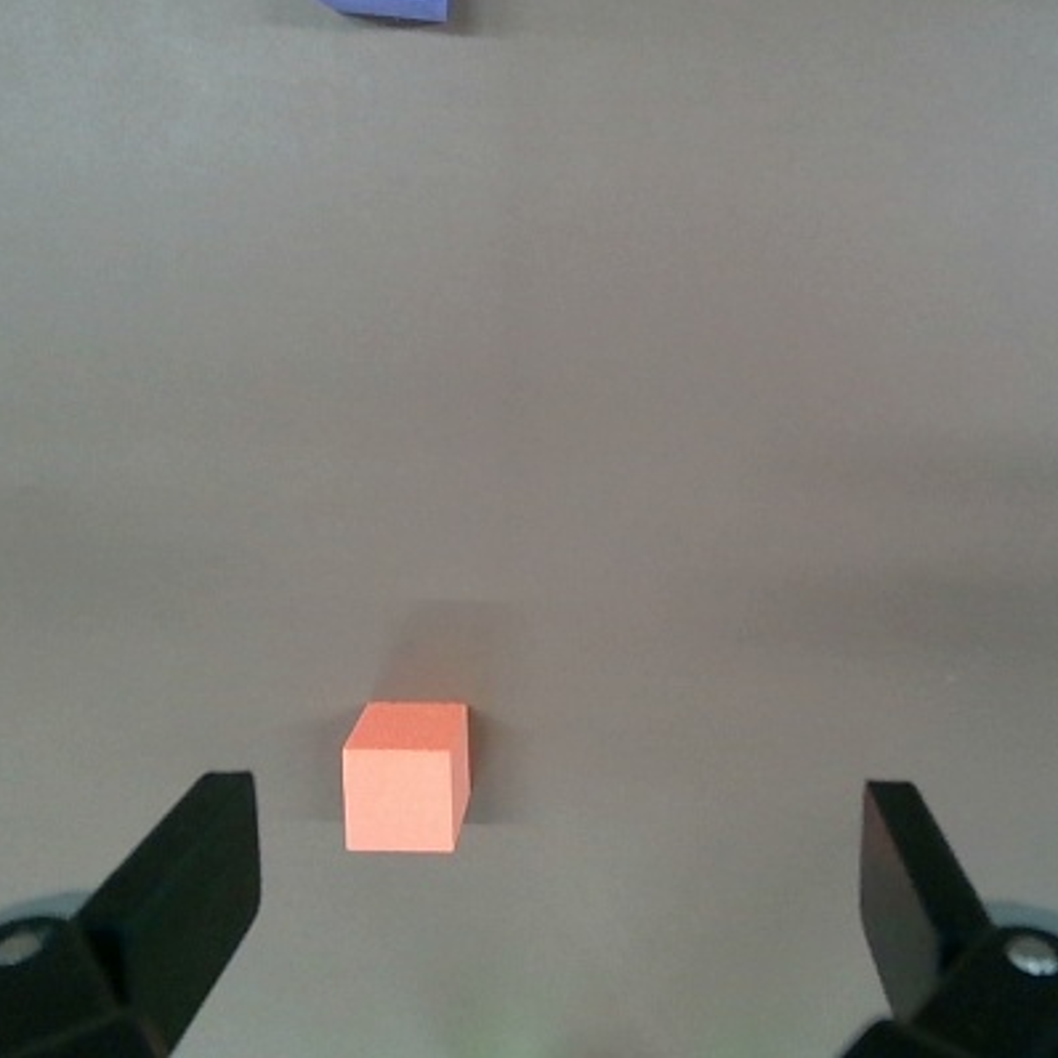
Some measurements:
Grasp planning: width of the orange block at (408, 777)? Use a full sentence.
The width of the orange block at (408, 777) is 7.2 centimeters.
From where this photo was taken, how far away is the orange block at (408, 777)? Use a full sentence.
The orange block at (408, 777) has a depth from the camera of 56.6 centimeters.
